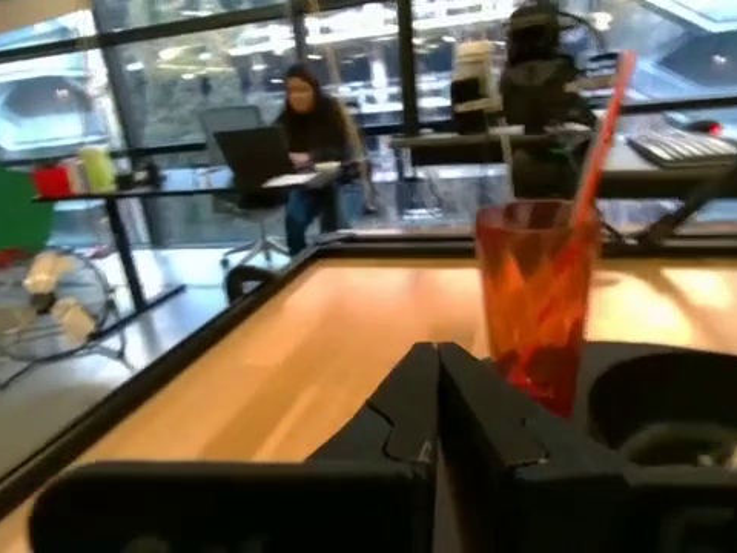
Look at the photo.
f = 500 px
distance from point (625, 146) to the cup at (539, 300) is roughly ninety-six centimetres
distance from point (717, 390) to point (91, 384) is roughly two hundred forty-one centimetres
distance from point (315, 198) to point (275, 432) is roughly two hundred eleven centimetres
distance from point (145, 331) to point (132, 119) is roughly one hundred eighty-four centimetres
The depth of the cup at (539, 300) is thirty-four centimetres.
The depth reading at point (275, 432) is thirty-nine centimetres.
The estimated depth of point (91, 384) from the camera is two hundred twenty centimetres.
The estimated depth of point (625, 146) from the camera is one hundred twelve centimetres.
